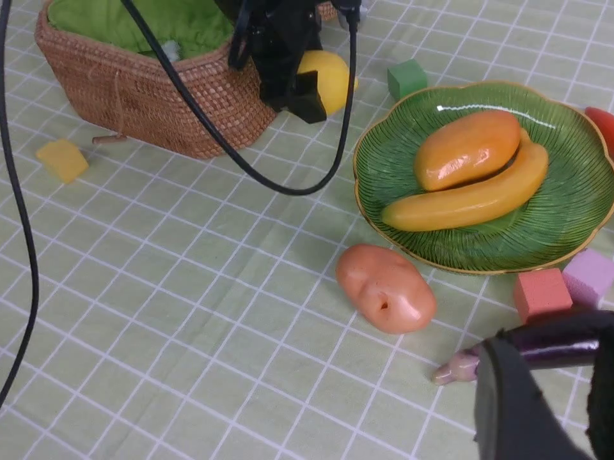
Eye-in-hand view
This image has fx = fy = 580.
[request] Work out how far pixel <196, 269> is from the camera's viewpoint. No need to be exact.
[reply] 588 mm.
[request] Camera distance of pixel <33, 21>? No need to be exact.
[reply] 914 mm.
[request] What depth would a depth sensor at the camera report for pixel <429, 176>? No need to be exact.
[reply] 563 mm.
[request] What's the camera's distance to pixel <335, 339>? No need to be exact.
[reply] 521 mm.
[request] Depth estimate for pixel <428, 214>, please. No need to be exact.
[reply] 544 mm.
[request] What is the distance between the camera and pixel <41, 406>? No need to be exact.
[reply] 526 mm.
